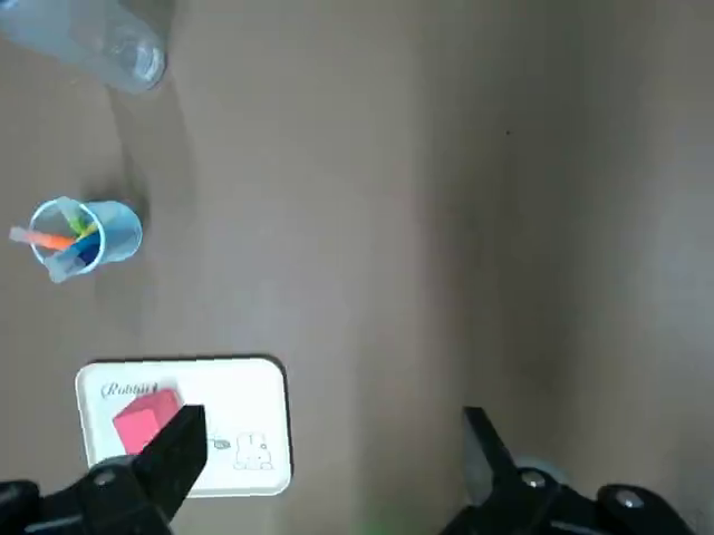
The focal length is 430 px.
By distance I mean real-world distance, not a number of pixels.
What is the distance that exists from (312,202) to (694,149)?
1.694 feet

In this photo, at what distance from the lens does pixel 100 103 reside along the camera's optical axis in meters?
0.566

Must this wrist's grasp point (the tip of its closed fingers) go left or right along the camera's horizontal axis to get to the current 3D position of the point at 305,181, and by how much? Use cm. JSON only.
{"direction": "left", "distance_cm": 6.4}

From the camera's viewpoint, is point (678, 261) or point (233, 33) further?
point (678, 261)

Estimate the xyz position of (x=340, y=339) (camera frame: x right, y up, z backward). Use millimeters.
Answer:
(-26, -94, -622)

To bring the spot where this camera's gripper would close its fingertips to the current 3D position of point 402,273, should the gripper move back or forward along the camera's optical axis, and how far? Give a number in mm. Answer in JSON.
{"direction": "forward", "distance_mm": 449}

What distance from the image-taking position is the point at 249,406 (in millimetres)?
639

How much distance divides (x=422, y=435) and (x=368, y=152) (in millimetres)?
419

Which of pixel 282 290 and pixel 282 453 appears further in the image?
pixel 282 453

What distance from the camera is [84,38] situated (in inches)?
15.87

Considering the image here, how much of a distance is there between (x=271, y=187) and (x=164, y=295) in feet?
0.714

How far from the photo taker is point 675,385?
0.632 metres

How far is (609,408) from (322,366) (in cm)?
43.1

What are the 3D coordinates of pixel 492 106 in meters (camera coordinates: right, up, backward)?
(0.175, 0.220, -0.566)

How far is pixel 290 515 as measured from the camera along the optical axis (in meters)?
0.672

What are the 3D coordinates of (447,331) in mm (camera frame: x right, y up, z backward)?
(127, -83, -619)

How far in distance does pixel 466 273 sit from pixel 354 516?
16.43 inches

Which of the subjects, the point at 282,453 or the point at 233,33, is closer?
the point at 233,33

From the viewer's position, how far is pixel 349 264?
60.3 centimetres

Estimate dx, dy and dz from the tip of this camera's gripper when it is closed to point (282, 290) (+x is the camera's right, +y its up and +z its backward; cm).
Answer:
(-9.9, 2.7, -45.4)

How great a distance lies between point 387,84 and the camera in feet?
1.842

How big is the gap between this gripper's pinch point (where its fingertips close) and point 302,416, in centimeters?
51.8

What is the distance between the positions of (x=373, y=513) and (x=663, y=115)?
70.4cm

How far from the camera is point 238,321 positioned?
0.618 meters

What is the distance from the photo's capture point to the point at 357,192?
1.921ft
